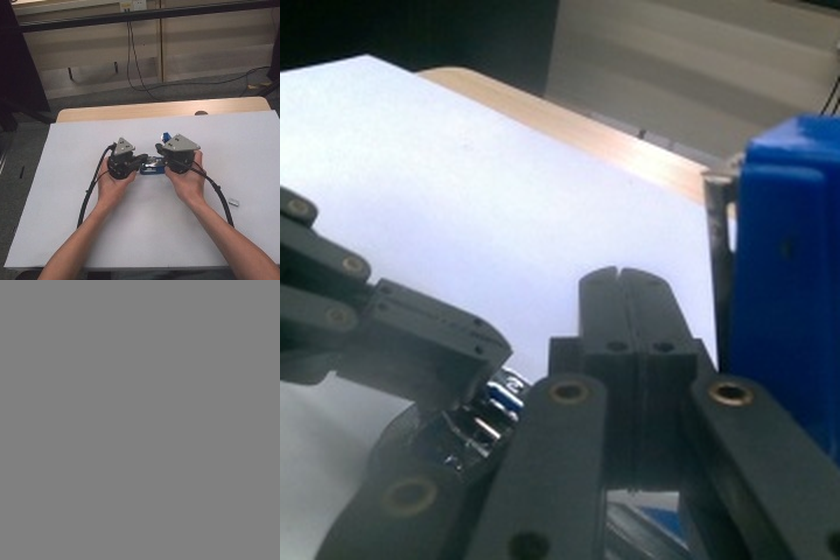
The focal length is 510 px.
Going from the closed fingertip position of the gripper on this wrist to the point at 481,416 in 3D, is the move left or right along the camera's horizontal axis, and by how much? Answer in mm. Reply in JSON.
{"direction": "left", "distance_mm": 35}

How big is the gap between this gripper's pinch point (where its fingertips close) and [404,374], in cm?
5.8

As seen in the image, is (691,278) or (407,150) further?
(407,150)

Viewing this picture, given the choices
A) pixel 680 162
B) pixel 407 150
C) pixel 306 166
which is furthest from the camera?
pixel 680 162

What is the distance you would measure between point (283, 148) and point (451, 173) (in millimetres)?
103

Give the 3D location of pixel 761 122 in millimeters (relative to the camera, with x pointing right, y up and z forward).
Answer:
(517, 403, 1277)

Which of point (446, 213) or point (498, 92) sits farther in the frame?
point (498, 92)

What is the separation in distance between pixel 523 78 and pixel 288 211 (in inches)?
43.71

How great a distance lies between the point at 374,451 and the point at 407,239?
5.13 inches

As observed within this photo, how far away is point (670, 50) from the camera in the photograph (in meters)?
1.326

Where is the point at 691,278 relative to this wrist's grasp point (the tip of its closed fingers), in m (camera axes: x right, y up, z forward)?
(0.053, 0.007, 0.138)

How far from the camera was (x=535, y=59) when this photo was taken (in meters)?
1.156

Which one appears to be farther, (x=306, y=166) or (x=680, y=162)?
(x=680, y=162)

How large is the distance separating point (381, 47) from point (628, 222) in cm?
73.9

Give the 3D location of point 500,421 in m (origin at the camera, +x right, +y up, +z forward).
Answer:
(-0.017, -0.040, 0.146)

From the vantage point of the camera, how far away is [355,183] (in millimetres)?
286

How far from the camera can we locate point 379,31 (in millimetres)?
824

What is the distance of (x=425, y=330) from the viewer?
0.418ft

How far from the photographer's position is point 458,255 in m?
0.245

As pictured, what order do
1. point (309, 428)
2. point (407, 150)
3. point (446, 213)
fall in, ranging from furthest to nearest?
1. point (407, 150)
2. point (446, 213)
3. point (309, 428)

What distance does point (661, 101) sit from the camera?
140.3 centimetres

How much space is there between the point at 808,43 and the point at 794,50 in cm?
3.2

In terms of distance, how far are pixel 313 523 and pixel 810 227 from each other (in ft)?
0.488

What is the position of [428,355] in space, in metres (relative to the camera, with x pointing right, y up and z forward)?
(-0.033, -0.019, 0.128)

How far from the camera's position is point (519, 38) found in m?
1.076

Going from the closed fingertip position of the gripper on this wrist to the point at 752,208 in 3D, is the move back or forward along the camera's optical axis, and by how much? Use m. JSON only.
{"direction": "back", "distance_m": 0.042}

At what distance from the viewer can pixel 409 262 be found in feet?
0.779
